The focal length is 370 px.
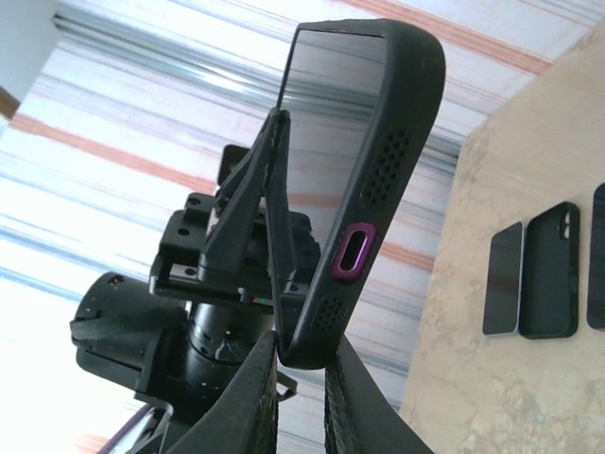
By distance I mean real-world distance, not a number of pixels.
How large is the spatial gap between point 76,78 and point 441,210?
866mm

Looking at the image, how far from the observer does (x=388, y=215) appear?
0.068m

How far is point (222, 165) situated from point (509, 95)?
593 millimetres

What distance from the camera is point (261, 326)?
0.216 meters

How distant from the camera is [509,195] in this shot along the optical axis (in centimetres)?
55.0

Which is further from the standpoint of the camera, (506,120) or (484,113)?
(484,113)

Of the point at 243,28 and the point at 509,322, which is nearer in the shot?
the point at 509,322

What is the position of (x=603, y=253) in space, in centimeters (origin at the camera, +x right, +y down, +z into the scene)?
(28.3, 2.6, 34.4)

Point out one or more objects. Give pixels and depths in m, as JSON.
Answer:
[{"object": "case", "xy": [379, 160], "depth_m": 0.064}, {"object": "grey phone", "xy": [502, 279], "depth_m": 0.481}]

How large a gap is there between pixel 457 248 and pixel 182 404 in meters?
0.547

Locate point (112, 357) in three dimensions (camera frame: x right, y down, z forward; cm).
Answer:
(-13.8, 9.7, 27.2)

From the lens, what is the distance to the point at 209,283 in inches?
7.44

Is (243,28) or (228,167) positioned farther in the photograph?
(243,28)

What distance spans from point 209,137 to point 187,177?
0.335ft

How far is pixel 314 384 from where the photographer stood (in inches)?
28.59

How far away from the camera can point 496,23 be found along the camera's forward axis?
52.7 centimetres

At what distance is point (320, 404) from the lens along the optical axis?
2.360 ft

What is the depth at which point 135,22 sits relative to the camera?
2.573 feet
